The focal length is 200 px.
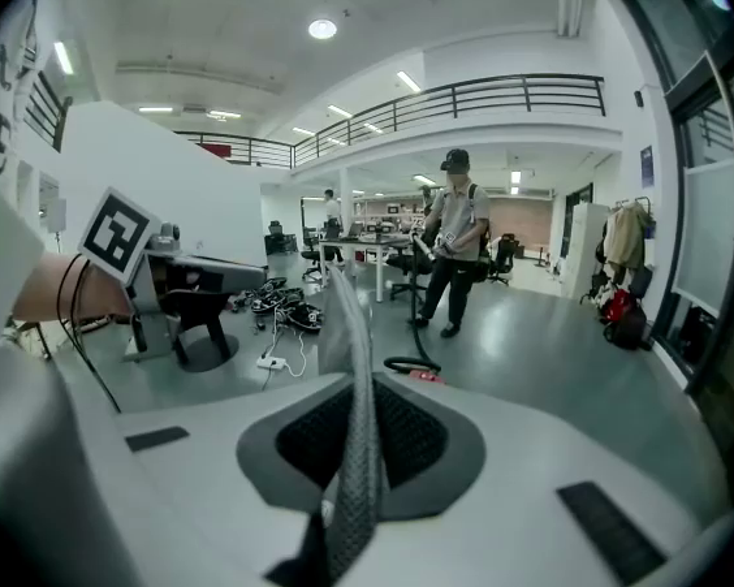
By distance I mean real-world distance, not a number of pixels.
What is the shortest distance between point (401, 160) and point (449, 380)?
4402mm

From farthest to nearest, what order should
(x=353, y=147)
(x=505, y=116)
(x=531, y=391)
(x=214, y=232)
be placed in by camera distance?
(x=353, y=147)
(x=214, y=232)
(x=505, y=116)
(x=531, y=391)

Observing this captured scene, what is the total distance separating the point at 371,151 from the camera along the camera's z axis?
3.676 metres

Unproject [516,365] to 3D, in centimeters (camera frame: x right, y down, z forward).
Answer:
(117.8, 59.1, 130.7)

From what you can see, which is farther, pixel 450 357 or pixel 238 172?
pixel 238 172

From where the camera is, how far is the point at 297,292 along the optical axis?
266.2 cm

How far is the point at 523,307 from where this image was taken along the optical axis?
2230 millimetres

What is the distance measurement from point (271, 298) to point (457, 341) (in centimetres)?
216.0

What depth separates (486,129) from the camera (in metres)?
2.252

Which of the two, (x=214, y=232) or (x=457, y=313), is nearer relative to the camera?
(x=457, y=313)

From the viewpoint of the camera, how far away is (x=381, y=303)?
2485 mm

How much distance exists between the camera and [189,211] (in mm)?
2467

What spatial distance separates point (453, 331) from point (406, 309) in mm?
677

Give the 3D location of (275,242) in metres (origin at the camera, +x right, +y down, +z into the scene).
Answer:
(-3.253, -1.761, 6.383)

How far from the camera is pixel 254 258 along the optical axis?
405.9cm

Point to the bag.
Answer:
(357, 426)

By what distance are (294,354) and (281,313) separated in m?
0.608

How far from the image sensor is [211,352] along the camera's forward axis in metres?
1.461
